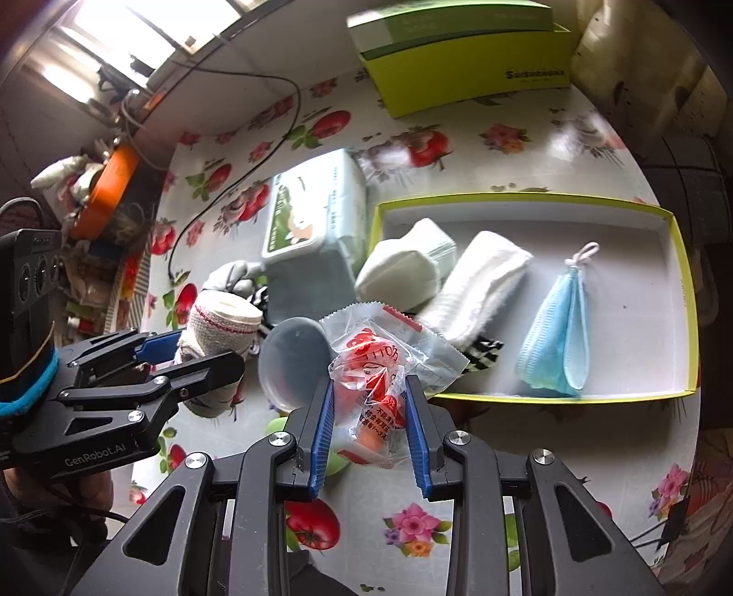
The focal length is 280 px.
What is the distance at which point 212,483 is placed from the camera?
0.201 ft

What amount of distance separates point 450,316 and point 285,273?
13.6 cm

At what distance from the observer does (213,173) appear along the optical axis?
45.9cm

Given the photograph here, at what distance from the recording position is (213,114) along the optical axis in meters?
0.422

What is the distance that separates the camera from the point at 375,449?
0.102 m

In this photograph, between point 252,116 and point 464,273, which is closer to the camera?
point 464,273

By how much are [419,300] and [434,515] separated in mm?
175

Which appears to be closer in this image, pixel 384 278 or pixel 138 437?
pixel 138 437

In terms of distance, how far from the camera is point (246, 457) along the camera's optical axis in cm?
6.9

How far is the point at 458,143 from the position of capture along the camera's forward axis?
0.259 metres

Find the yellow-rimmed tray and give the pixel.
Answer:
(677,256)

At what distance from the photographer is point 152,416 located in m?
0.086

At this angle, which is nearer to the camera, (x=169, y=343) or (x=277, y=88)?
(x=169, y=343)

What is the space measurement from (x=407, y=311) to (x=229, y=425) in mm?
248

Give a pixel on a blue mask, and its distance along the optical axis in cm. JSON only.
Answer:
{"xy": [555, 348], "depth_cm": 15.7}

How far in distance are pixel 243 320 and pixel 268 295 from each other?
0.360 feet

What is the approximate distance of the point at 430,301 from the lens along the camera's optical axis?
189mm

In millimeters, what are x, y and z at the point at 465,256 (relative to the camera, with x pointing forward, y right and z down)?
(197, 74, -41)

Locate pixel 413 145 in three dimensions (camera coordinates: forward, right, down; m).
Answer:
(0.282, 0.055, -0.193)
